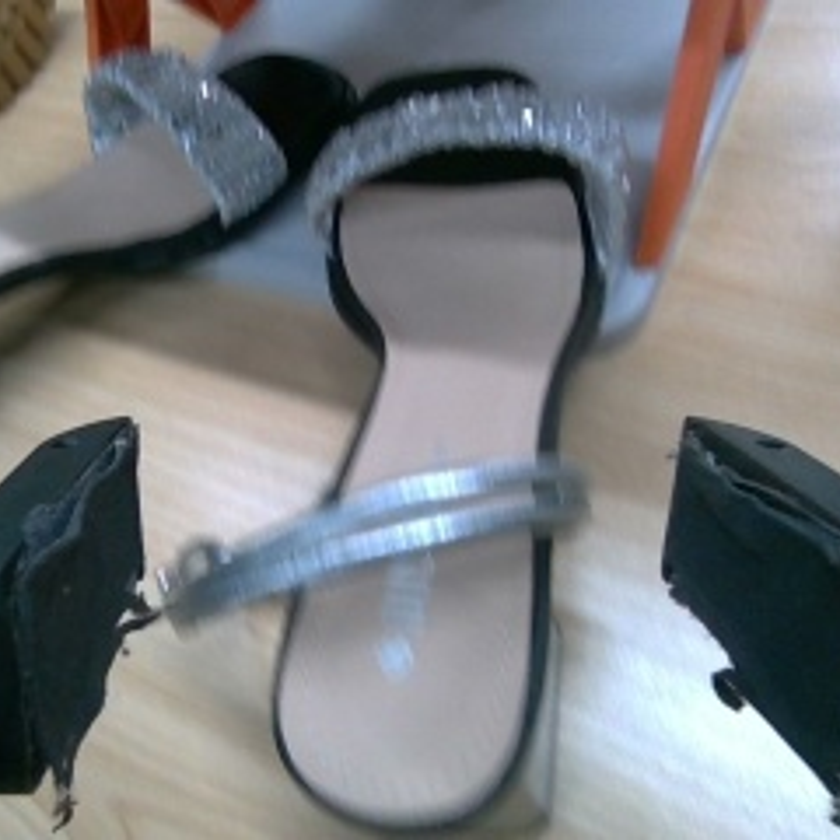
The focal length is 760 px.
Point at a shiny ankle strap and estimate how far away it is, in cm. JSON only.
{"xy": [425, 512], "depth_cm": 14.8}
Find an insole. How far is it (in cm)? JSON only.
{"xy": [404, 684], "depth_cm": 14.4}
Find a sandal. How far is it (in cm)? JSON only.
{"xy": [208, 141], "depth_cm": 26.9}
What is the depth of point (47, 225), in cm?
28.8
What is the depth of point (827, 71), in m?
0.269
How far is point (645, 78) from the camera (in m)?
0.279
